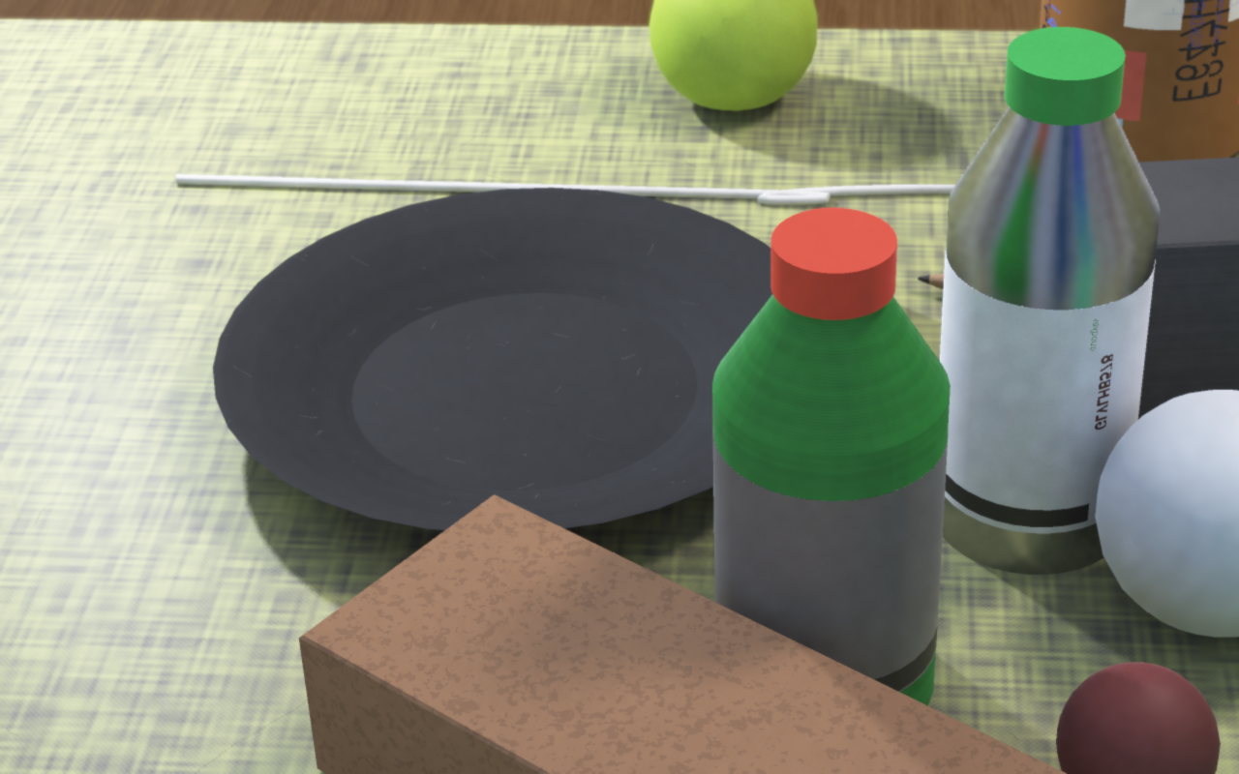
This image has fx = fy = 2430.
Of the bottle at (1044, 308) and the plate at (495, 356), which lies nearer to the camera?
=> It looks like the bottle is nearer.
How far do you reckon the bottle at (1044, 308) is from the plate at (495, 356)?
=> That's roughly 20.9 centimeters.
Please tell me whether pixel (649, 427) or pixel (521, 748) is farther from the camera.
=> That would be pixel (649, 427).
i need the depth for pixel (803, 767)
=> Its depth is about 56.3 centimeters.
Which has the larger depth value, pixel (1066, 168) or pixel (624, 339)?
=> I think pixel (624, 339).
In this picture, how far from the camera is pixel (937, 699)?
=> 64.9 centimeters.
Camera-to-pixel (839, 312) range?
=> Approximately 57.3 centimeters.
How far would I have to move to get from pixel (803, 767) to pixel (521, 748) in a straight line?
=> Best guess: 6.6 centimeters.
